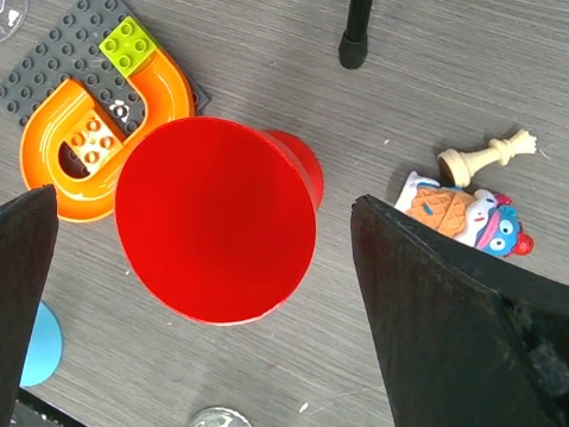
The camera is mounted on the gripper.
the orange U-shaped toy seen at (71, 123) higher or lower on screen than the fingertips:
higher
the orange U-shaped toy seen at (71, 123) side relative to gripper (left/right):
left
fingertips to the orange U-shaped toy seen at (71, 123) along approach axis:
167 millimetres
